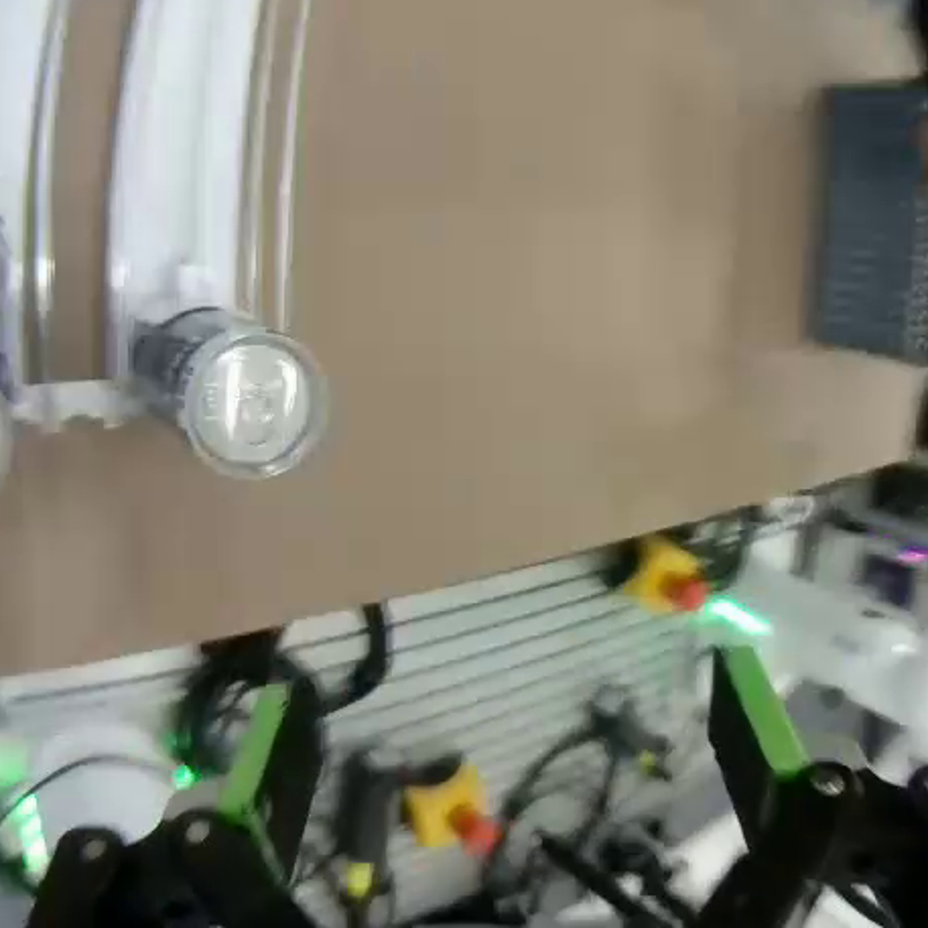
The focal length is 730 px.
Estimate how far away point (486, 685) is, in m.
0.758
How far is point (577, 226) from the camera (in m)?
0.502
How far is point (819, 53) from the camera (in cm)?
62.7
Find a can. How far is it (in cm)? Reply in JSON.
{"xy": [230, 380], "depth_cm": 24.6}
